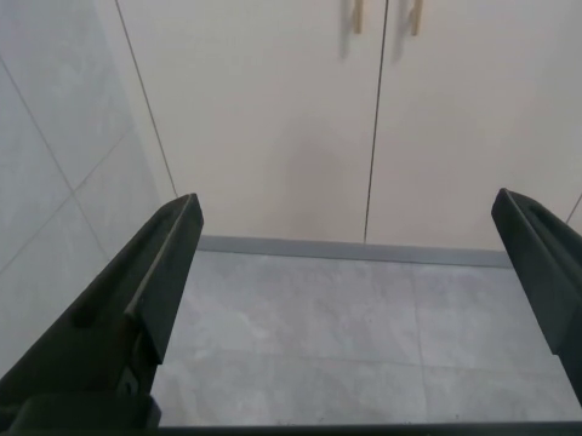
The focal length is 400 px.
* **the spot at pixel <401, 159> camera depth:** 720 mm
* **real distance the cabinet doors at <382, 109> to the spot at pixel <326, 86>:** 102 mm
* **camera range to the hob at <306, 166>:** not found
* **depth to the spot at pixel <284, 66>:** 628 mm
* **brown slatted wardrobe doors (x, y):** not found
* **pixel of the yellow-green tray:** not in view
